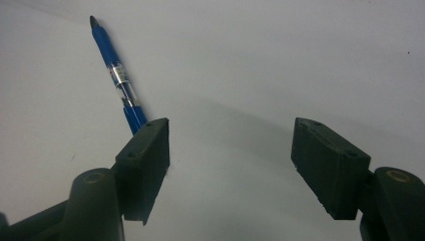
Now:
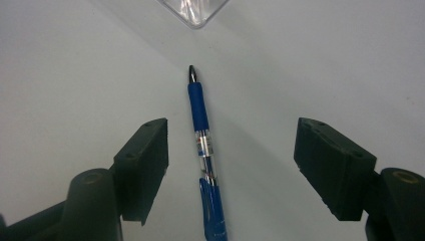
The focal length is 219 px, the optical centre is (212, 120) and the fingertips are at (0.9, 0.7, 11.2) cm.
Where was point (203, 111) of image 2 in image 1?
[110, 49]
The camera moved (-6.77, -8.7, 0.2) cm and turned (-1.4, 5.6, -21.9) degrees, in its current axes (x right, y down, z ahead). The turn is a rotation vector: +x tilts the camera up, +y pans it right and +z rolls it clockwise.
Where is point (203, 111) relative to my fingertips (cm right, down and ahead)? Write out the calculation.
In image 1: (110, 49)
Lens distortion: small
Without the rotation = (110, 49) rotated by (1.4, -5.6, 21.9) degrees = (120, 1)
Shift in y = 1 - 111 = -110 px
Pixels from centre = 1 - 120 = -119 px
Depth = (focal length * move down - pixels from centre * move ahead) / shift = (219 * (-8.7) - (-119) * 0.2) / (-110) = (-1905.3 - (-23.8)) / (-110) = -1881.5 / (-110) = 17.1 cm
Right of the camera ~ -0.6 cm
Down from the camera ~ -0.6 cm
From the fingertips = (right, down, depth) - fingertips = (-0.6, -0.6, 17.1) - (0.9, 0.7, 11.2) = (-1.5, -1.3, 5.9) cm
Between the fingers? no
